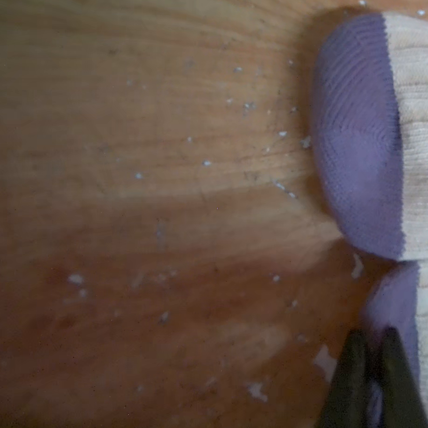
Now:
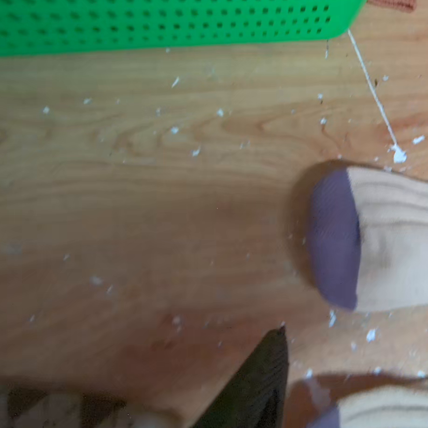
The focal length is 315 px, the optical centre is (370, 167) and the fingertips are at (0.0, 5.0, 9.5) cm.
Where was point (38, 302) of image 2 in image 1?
out of view
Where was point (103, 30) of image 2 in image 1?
out of view
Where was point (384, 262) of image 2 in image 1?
out of view
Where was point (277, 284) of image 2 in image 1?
[262, 214]
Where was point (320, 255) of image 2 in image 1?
[337, 166]
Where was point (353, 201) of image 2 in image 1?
[392, 78]
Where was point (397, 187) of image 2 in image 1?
out of view
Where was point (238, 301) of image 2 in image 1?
[192, 243]
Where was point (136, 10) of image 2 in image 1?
out of view
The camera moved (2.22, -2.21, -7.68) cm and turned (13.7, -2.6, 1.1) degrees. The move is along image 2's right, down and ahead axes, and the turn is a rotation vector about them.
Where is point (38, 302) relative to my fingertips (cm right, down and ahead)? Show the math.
Match in image 1: out of view, so can't triangulate
Depth by eye: about 14.1 cm
Right of the camera: about -14.9 cm
Down from the camera: about 5.7 cm
From the fingertips = (right, down, depth) - fingertips = (-14.9, 5.7, 14.1) - (0.0, 5.0, 9.5) = (-14.9, 0.7, 4.6) cm
If I closed now, would that point be between the fingertips? no
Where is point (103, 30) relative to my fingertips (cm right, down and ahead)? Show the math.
Match in image 1: out of view, so can't triangulate
Depth by eye: about 16.2 cm
Right of the camera: about -13.8 cm
Down from the camera: about -6.6 cm
From the fingertips = (right, down, depth) - fingertips = (-13.8, -6.6, 16.2) - (0.0, 5.0, 9.5) = (-13.8, -11.6, 6.7) cm
If I closed now, would that point be between the fingertips? no
